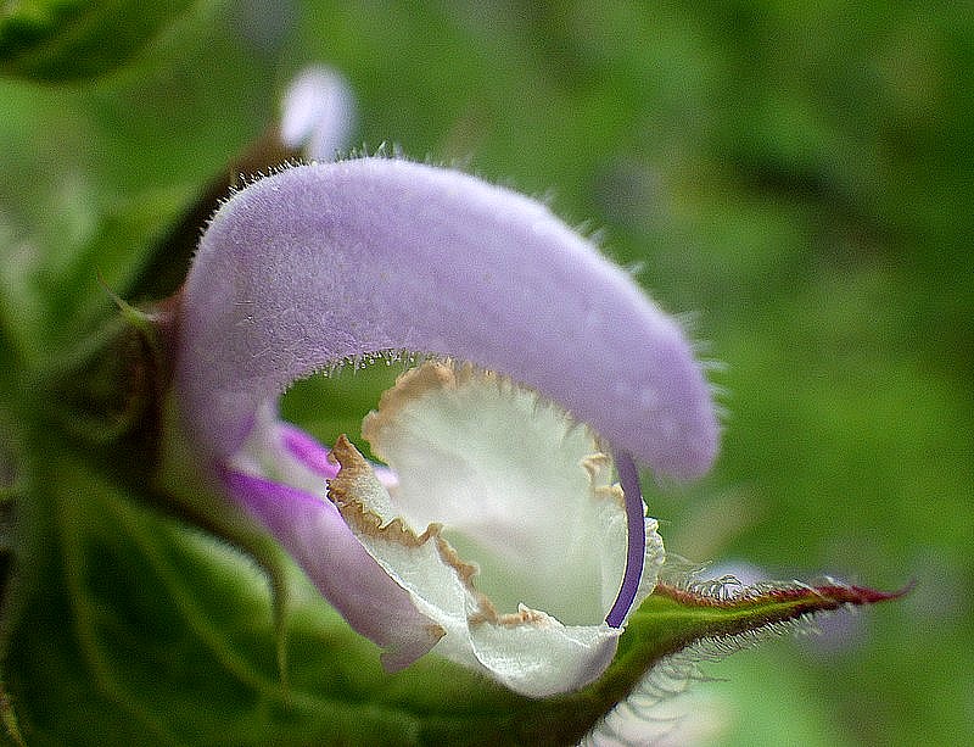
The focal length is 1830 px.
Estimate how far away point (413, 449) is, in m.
0.07
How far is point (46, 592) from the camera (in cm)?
7.5
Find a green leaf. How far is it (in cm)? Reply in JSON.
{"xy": [712, 628], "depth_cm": 6.2}
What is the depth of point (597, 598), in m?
0.06
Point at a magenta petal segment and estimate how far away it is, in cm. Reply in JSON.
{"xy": [429, 301], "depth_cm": 5.9}
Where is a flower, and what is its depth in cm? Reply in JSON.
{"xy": [442, 418], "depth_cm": 6.7}
